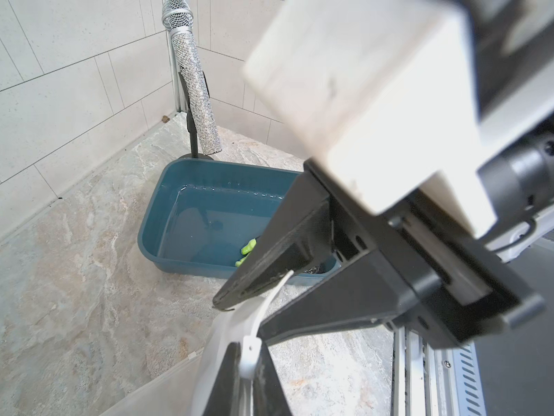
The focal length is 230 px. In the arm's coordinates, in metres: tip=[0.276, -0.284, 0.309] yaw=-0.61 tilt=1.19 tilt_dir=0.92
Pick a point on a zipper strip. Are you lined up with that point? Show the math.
Zipper strip: pixel (274, 291)
Spot straight below the gripper: (229, 410)
Error right in the image: about 0.012 m
Error up in the image: about 0.025 m
Image right, in the arm's axes = (cos(yaw), sin(yaw)) = (cos(-0.61), sin(-0.61)) = (0.820, -0.573)
Image up, in the arm's axes = (-sin(yaw), cos(yaw)) = (0.573, 0.820)
Move = error right * image right + error up * image up = 0.012 * (0.820, -0.573) + 0.025 * (0.573, 0.820) = (0.024, 0.014) m
New position = tip + move = (0.276, -0.284) + (0.024, 0.014) = (0.300, -0.270) m
Length of the move = sqrt(0.024^2 + 0.014^2) = 0.028 m
Lined up (within 0.02 m)? 0.028 >= 0.02, so no
